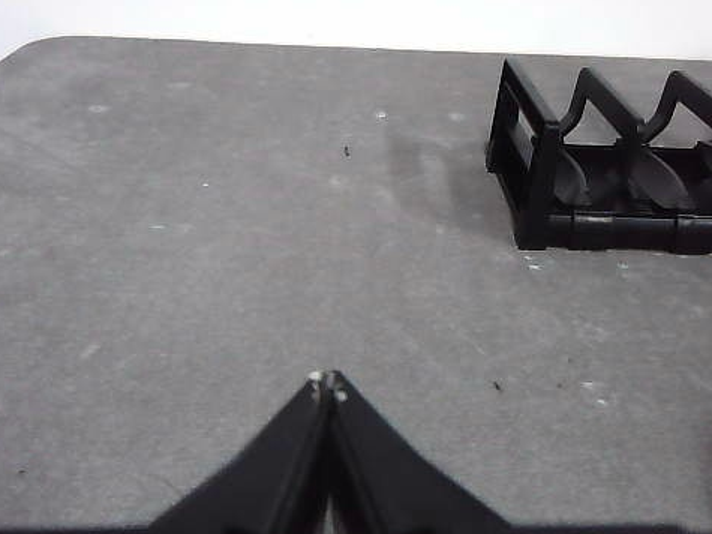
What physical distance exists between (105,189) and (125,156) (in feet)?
0.17

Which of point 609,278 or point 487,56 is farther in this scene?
point 487,56

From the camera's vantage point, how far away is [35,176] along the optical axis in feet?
1.49

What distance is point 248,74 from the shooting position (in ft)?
2.14

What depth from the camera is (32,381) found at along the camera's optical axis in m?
0.29

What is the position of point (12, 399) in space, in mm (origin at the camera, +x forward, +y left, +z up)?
(283, 144, -56)

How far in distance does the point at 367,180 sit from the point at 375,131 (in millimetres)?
92

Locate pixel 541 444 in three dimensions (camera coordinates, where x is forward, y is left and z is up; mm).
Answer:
(279, -75, -72)

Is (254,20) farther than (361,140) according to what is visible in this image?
Yes

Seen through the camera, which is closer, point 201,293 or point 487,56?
point 201,293

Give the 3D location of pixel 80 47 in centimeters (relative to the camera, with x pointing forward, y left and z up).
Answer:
(70.7, 29.1, 23.2)

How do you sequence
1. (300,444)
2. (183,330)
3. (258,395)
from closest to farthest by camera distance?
(300,444), (258,395), (183,330)

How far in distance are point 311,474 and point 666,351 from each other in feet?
0.91

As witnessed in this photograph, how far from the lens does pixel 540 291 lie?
0.37 m

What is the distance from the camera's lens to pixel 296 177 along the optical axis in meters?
0.47

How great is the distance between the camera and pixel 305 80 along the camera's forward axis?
64.6 centimetres

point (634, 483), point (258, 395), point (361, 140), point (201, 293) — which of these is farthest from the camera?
point (361, 140)

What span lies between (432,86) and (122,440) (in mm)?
473

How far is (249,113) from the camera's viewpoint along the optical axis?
56.7cm

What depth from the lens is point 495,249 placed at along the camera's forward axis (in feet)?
1.32

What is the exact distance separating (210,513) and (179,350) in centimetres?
24.2

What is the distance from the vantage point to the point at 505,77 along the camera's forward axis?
49.5 centimetres

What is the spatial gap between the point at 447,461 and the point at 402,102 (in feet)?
1.31
